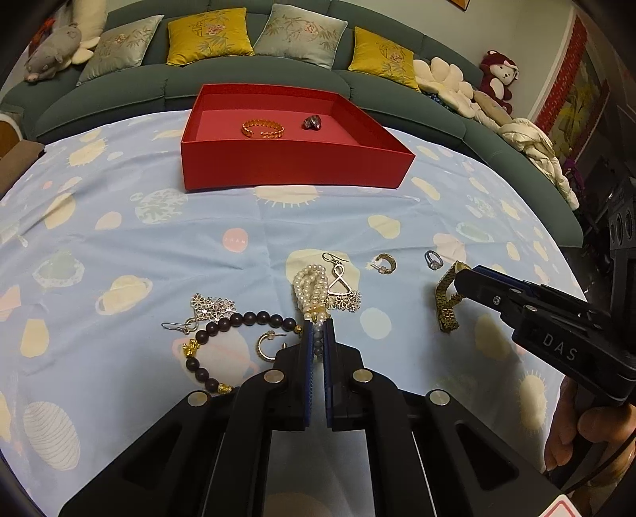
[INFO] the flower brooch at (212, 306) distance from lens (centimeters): 14
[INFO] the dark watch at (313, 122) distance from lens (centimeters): 33
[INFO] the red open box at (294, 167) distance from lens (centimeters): 21
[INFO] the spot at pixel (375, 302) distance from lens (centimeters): 17
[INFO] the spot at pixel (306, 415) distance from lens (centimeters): 6
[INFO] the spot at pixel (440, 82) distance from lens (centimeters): 111
